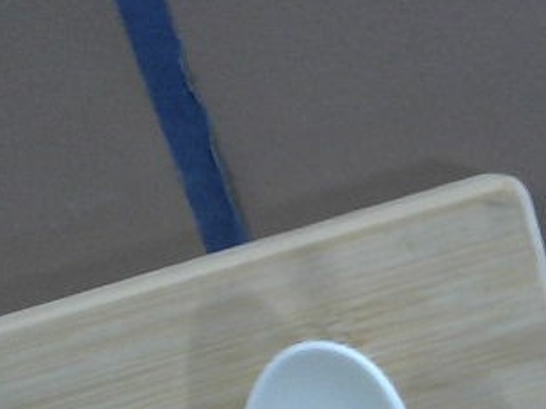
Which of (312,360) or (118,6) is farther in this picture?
(118,6)

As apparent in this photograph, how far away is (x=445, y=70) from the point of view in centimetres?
16.8

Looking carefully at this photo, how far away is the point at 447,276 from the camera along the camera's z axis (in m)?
0.153

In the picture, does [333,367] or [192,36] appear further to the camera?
[192,36]

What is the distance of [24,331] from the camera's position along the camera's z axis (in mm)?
155

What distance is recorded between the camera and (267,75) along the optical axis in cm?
16.9

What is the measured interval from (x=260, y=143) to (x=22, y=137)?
1.92 inches

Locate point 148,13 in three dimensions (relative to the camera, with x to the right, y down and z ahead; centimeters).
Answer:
(-2.5, -3.8, 16.9)

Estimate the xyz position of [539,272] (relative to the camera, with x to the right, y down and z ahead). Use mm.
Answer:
(49, 13, 153)

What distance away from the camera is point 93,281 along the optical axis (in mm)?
170

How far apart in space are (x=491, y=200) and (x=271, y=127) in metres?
0.046

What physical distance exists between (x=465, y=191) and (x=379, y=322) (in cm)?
2.9

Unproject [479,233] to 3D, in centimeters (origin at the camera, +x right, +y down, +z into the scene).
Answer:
(3.8, 0.5, 15.2)

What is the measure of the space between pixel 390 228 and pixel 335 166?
0.023 m

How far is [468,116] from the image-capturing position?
0.169 metres

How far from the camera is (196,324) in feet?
0.505

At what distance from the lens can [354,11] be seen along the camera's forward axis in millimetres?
168

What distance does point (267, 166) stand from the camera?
16.9cm

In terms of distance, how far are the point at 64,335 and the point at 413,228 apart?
0.068 m

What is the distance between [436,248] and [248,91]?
0.163ft
